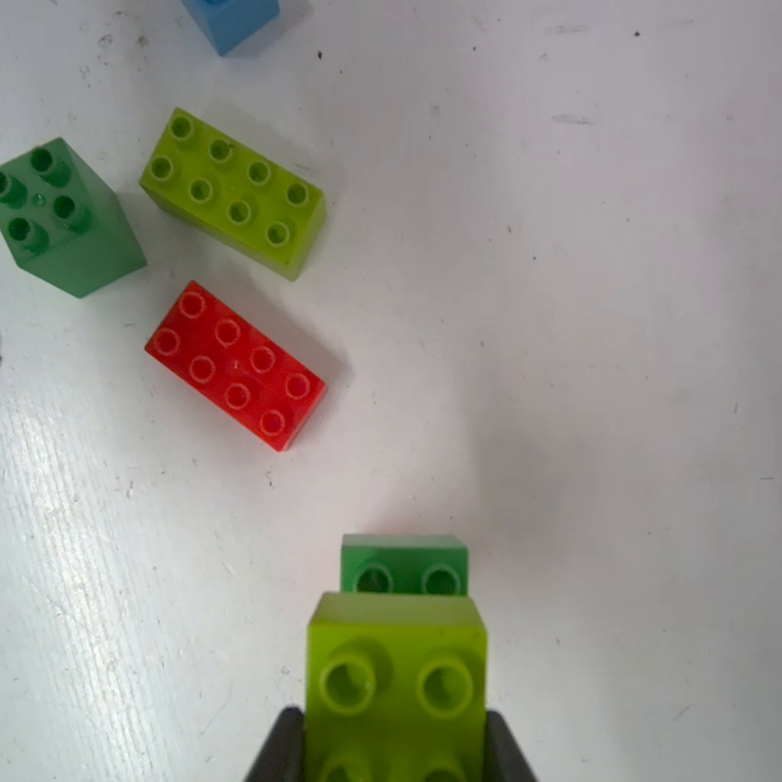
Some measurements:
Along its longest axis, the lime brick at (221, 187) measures 6.6 cm.
